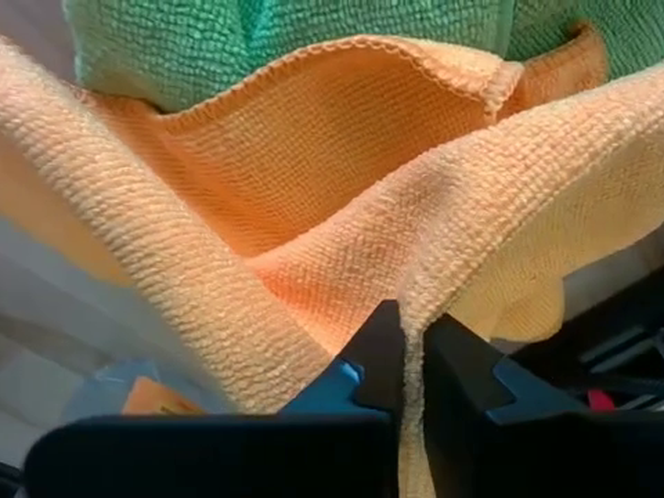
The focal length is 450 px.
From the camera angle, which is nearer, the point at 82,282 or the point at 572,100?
the point at 572,100

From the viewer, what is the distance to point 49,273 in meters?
0.20

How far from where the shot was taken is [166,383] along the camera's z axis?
23.4 centimetres

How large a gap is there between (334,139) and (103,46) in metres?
0.06

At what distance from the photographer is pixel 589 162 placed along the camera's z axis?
3.55 inches

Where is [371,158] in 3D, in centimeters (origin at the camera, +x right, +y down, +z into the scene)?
(1.1, -2.5, 12.6)

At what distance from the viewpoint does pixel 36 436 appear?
268 mm

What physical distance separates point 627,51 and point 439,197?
0.283 ft

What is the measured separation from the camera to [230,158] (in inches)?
4.92

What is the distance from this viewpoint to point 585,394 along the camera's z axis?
21.9 cm

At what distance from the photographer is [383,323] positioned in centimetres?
8.9

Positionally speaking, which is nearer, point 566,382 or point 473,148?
point 473,148

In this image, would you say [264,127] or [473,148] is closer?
[473,148]

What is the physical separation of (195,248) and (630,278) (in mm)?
208

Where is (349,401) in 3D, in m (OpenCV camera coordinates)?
(0.002, 0.021, 0.061)

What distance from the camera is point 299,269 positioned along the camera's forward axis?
0.385 ft

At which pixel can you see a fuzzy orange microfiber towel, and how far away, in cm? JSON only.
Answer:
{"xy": [388, 208], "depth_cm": 10.8}

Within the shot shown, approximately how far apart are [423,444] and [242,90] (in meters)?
0.09
